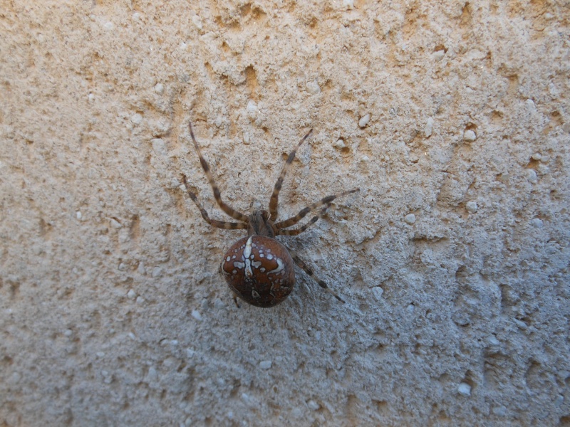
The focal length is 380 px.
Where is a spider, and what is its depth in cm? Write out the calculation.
Location: (260, 245)
Opposite edges: (190, 123), (278, 302)
Apparent span = √((278 - 190)² + (302 - 123)²) = 199 px
Actual span ≈ 3.0 cm
Depth = focal length · actual span / apparent span = 380 · 3.0 / 199 = 5.7 cm
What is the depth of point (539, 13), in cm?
5.1
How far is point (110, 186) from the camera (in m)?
0.07
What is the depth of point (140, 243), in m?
0.07
